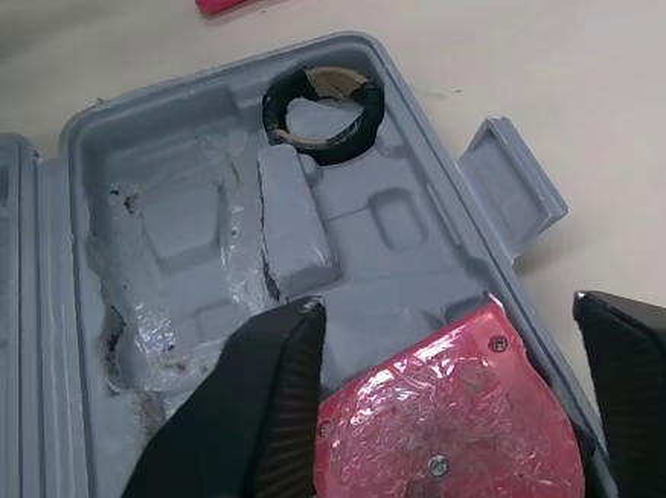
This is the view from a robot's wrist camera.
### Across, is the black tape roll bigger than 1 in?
Yes

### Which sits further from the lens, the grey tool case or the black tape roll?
The black tape roll

